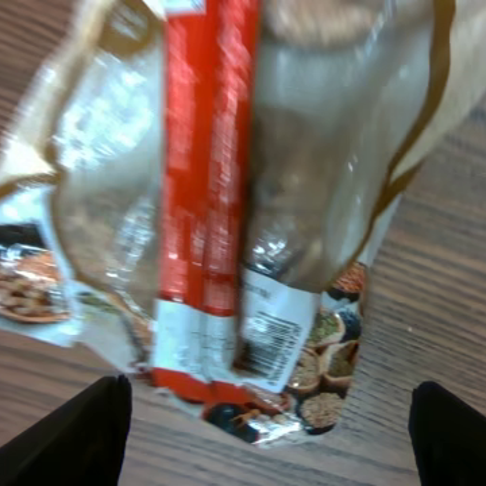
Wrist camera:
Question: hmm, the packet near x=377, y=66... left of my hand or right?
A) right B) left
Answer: A

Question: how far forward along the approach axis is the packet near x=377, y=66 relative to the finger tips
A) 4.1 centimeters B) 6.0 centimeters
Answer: B

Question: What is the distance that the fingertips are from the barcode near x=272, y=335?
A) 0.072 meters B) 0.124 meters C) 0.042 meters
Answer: C

